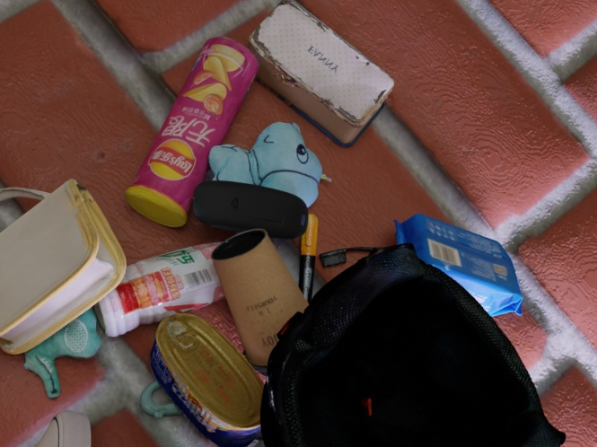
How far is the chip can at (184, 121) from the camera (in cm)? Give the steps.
Edge pixels: (237, 41), (148, 219)
True span parallel to the image plane ≈ 22.0 cm
Span in the image = √((237 − 148)² + (219 − 41)²) = 199 px
Focal length ≈ 820 px
Distance = focal length × true span ÷ span in the image = 820 × 22.0 ÷ 199 = 90.7 cm
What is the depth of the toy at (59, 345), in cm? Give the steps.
Edge pixels: (24, 368), (94, 312)
True span parallel to the image plane ≈ 9.1 cm
Span in the image = √((94 − 24)² + (368 − 312)²) = 90 px
Distance = focal length × true span ÷ span in the image = 820 × 9.1 ÷ 90 = 82.9 cm
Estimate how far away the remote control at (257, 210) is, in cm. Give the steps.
Edge pixels: (192, 199), (307, 218)
True span parallel to the image plane ≈ 12.1 cm
Span in the image = √((307 − 192)² + (218 − 199)²) = 117 px
Distance = focal length × true span ÷ span in the image = 820 × 12.1 ÷ 117 = 84.8 cm
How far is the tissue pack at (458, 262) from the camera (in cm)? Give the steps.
Edge pixels: (402, 221), (521, 314)
True span parallel to the image plane ≈ 16.8 cm
Span in the image = √((521 − 402)² + (314 − 221)²) = 151 px
Distance = focal length × true span ÷ span in the image = 820 × 16.8 ÷ 151 = 91.2 cm
